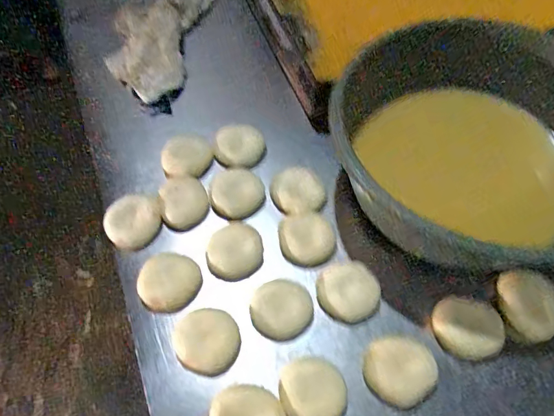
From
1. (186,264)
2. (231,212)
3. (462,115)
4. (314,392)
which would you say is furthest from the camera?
(462,115)

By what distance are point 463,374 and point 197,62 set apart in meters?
0.503

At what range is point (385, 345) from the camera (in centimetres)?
43.6

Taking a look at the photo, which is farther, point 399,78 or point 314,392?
point 399,78

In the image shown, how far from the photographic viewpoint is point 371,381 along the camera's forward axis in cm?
42.7

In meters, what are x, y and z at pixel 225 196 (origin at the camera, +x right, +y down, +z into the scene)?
(-0.062, -0.014, 0.524)

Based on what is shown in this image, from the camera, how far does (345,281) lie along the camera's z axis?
46.0 centimetres

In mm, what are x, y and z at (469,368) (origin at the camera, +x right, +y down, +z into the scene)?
(185, 155, 444)

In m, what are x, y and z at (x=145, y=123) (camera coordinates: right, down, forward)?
(-0.186, -0.120, 0.611)

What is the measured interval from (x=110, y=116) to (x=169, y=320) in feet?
0.993

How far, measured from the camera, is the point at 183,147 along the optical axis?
0.551m

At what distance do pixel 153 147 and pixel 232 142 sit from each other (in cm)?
12.6

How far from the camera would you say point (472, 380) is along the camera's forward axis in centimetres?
44.0

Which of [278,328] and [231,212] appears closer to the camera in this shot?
[278,328]

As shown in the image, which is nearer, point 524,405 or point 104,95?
point 524,405

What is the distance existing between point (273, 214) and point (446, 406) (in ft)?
0.859

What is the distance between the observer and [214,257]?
474 millimetres

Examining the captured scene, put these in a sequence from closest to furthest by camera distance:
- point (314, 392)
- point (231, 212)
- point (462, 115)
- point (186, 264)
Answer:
1. point (314, 392)
2. point (186, 264)
3. point (231, 212)
4. point (462, 115)

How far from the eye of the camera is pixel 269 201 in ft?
1.718

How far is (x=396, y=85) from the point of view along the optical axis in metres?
0.553

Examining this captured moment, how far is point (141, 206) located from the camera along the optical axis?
510 mm

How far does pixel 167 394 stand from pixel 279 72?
0.442m

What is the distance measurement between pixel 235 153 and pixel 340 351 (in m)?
0.258
